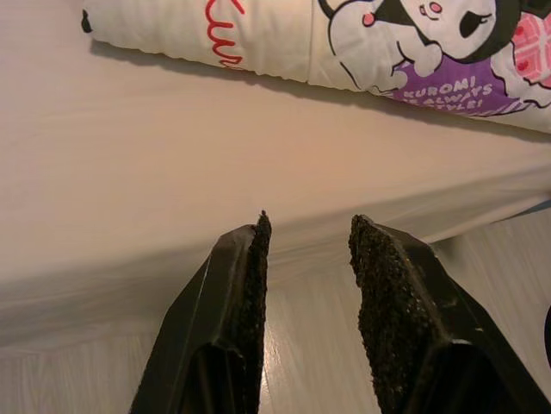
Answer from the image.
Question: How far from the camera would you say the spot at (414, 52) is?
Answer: 28 centimeters.

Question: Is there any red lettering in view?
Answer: Yes

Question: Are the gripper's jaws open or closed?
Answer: Open

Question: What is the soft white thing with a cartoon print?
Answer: A pillow or cushion

